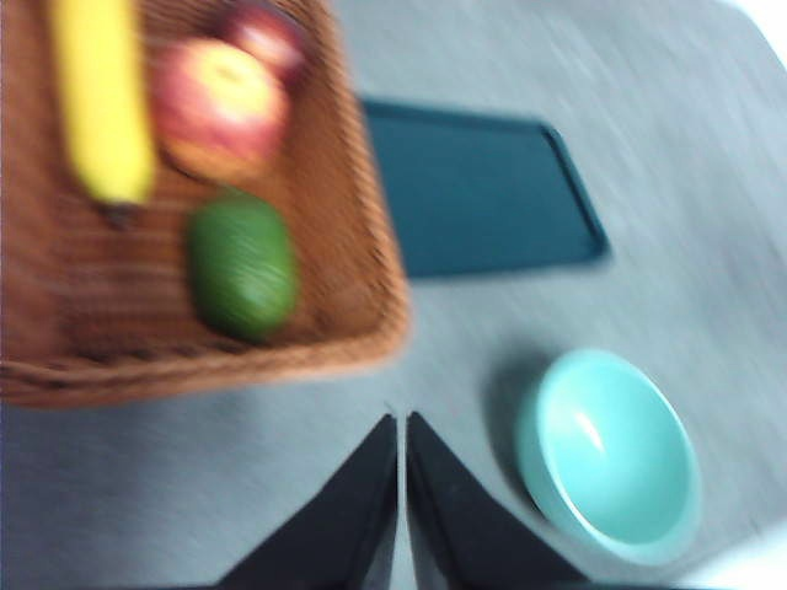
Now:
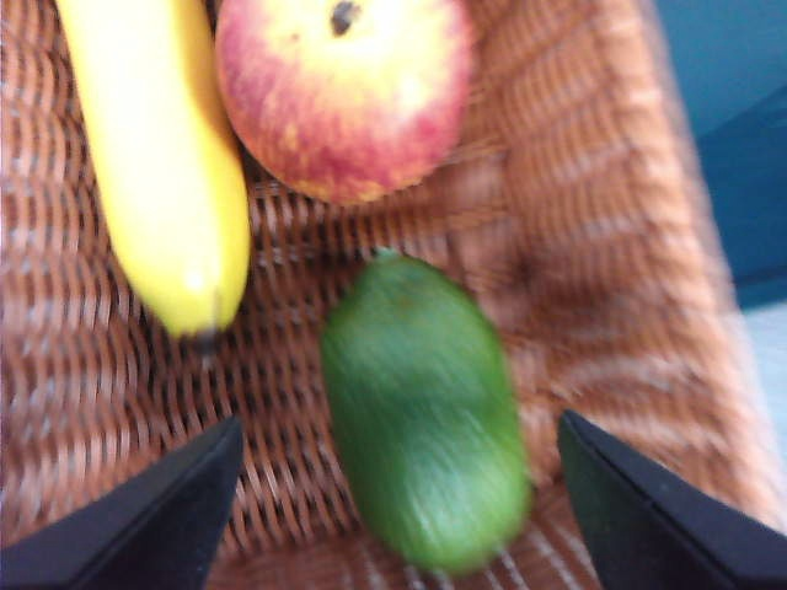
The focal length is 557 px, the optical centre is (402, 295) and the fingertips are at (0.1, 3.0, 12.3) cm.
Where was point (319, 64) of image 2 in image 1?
[220, 90]
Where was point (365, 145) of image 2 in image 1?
[234, 131]
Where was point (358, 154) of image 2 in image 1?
[231, 135]
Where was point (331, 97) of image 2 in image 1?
[222, 105]
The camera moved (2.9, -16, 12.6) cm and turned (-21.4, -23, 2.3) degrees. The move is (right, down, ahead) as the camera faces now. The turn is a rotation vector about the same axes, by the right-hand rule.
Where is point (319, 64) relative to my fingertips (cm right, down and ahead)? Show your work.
Same point in image 1: (220, 90)
Lens distortion: small
Corrected for the turn = (220, 90) rotated by (21.4, 23, -2.3) degrees = (423, -173)
Parallax in y = -173 - 64 = -237 px
Pixels from centre = -173 - 295 = -468 px
Depth = (focal length × move down - pixels from centre × move ahead) / parallax = (557 × (-16) - (-468) × 12.6) / (-237) = (-8912 - (-5896.8)) / (-237) = -3015.2 / (-237) = 12.7 cm
Right of the camera = (x - centre x) × depth / focal length = (319 - 402) × 12.7 / 557 = -1.9 cm
Down from the camera = (y - centre y) × depth / focal length = (64 - 295) × 12.7 / 557 = -5.3 cm
Offset = (right, down, depth) - fingertips = (-1.9, -5.3, 12.7) - (0.1, 3.0, 12.3) = (-2.0, -8.3, 0.4) cm
Between the fingers? no
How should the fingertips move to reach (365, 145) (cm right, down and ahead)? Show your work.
Same point in image 1: (234, 131)
Lens distortion: small
Corrected for the turn = (234, 131) rotated by (21.4, 23, -2.3) degrees = (443, -120)
Parallax in y = -120 - 145 = -265 px
Pixels from centre = -120 - 295 = -415 px
Depth = (focal length × move down - pixels from centre × move ahead) / parallax = (557 × (-16) - (-415) × 12.6) / (-265) = (-8912 - (-5229)) / (-265) = -3683 / (-265) = 13.9 cm
Right of the camera = (x - centre x) × depth / focal length = (365 - 402) × 13.9 / 557 = -0.9 cm
Down from the camera = (y - centre y) × depth / focal length = (145 - 295) × 13.9 / 557 = -3.7 cm
Offset = (right, down, depth) - fingertips = (-0.9, -3.7, 13.9) - (0.1, 3.0, 12.3) = (-1.0, -6.7, 1.6) cm
Between the fingers? no
